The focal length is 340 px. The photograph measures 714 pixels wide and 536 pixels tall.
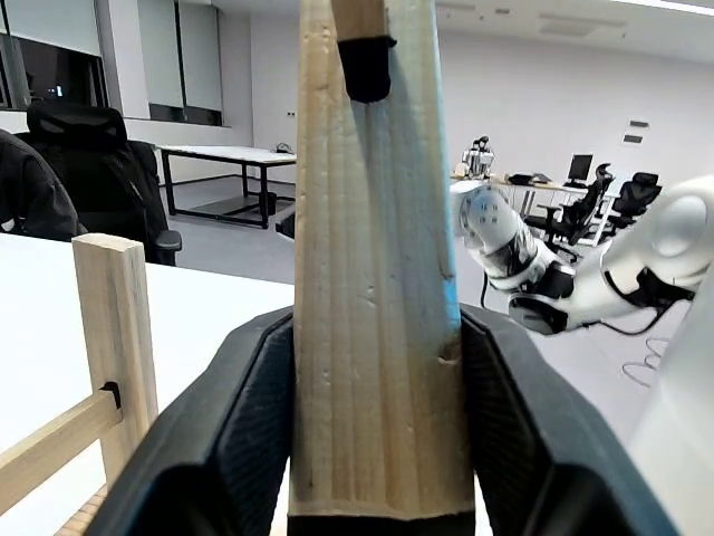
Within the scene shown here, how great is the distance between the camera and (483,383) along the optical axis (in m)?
0.070

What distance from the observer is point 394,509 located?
7.4cm

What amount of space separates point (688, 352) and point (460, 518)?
0.912 feet

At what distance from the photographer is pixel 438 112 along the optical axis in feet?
0.297

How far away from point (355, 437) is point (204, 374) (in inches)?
1.39

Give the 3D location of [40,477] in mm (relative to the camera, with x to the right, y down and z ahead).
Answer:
(-175, 100, 177)

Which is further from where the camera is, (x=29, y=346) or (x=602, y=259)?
(x=29, y=346)

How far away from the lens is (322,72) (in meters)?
0.092

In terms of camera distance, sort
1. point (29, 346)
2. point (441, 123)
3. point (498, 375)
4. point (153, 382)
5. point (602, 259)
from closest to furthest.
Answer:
point (498, 375) → point (441, 123) → point (153, 382) → point (602, 259) → point (29, 346)

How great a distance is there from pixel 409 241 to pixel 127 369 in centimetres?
22.4

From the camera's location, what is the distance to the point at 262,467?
0.065 metres

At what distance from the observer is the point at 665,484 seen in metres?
0.256

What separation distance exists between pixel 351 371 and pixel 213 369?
3.0 centimetres

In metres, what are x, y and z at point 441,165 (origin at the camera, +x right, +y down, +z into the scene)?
(0.019, -0.032, 0.088)

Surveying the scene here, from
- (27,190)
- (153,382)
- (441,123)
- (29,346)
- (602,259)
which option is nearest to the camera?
(441,123)

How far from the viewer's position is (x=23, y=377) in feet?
1.328

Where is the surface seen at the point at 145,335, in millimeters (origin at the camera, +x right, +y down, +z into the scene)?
(-148, 30, 226)

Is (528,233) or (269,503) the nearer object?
(269,503)

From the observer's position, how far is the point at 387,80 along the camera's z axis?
8.8 centimetres

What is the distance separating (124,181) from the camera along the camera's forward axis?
4.136ft

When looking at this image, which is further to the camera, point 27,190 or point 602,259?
point 27,190

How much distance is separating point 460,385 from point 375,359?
0.068ft

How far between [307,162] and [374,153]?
0.057 ft
